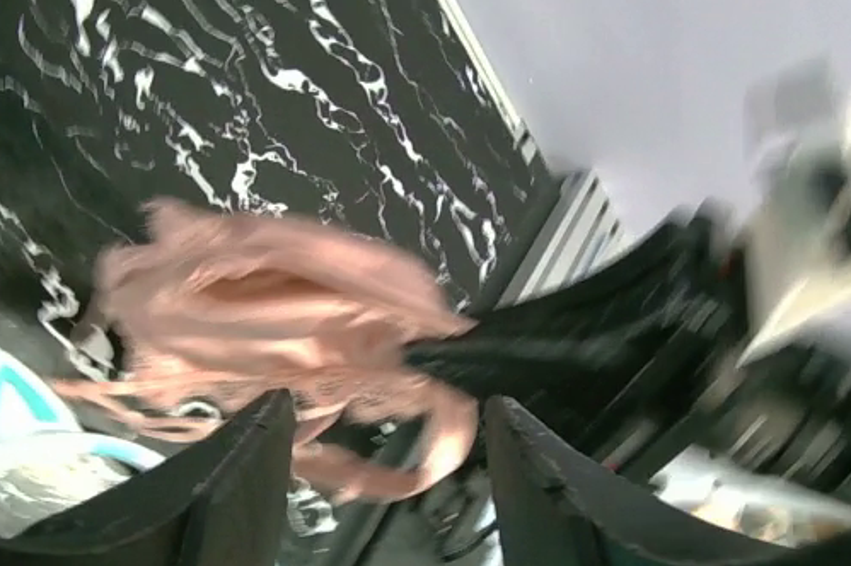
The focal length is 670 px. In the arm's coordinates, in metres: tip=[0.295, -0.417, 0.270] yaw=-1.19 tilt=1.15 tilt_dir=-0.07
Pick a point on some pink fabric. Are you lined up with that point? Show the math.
Pink fabric: pixel (239, 306)
Going straight down, the gripper lands at: (59, 391)
Gap right in the image ≈ 0.030 m
Gap up in the image ≈ 0.034 m
Image right, in the arm's axes = (cos(yaw), sin(yaw)) = (cos(-1.19), sin(-1.19)) = (0.372, -0.928)
Image up, in the arm's axes = (-sin(yaw), cos(yaw)) = (0.928, 0.372)
Move = gap right × image right + gap up × image up = 0.030 × (0.372, -0.928) + 0.034 × (0.928, 0.372) = (0.043, -0.015) m
Target = tip + move = (0.295, -0.417) + (0.043, -0.015) = (0.338, -0.432) m
Length of the move = √(0.043² + (-0.015)²) = 0.046 m
Lined up (within 0.02 m)? 0.046 ≥ 0.02, so no
